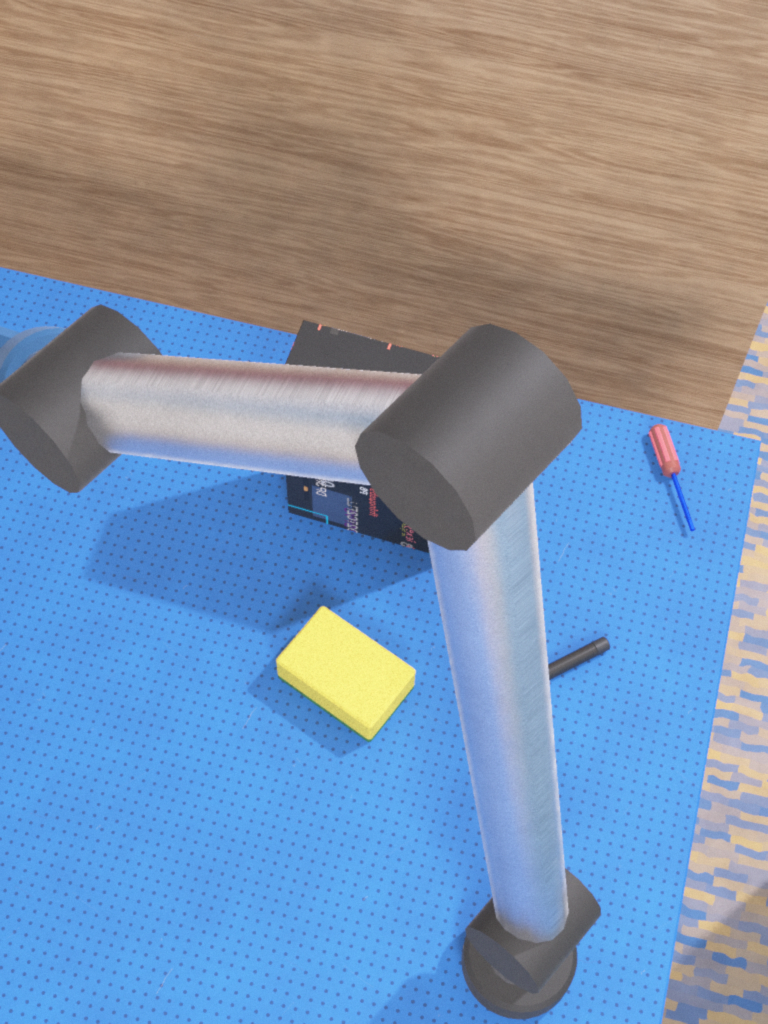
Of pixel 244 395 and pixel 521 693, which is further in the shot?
pixel 521 693

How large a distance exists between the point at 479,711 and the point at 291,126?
1.094 meters

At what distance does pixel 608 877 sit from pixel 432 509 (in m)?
0.690

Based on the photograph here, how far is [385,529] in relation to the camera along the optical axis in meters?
1.383

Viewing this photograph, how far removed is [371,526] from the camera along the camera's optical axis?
4.548 ft

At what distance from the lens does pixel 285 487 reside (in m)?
1.426

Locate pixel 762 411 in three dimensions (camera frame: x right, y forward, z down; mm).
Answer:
(620, 2579, -165)

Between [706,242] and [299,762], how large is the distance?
800 mm

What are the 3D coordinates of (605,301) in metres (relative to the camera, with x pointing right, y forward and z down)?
(0.265, 1.885, -0.252)

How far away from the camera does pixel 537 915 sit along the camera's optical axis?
1040mm

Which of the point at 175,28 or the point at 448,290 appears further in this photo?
the point at 448,290

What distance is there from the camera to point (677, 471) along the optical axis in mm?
1427

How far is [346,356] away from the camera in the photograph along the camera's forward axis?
1.233 meters

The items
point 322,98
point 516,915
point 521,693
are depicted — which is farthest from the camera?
point 322,98

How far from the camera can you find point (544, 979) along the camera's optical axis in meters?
1.087

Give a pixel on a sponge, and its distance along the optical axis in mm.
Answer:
(345,673), 1301 mm

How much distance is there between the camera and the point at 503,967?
1111 millimetres

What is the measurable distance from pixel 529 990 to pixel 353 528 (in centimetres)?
45.5
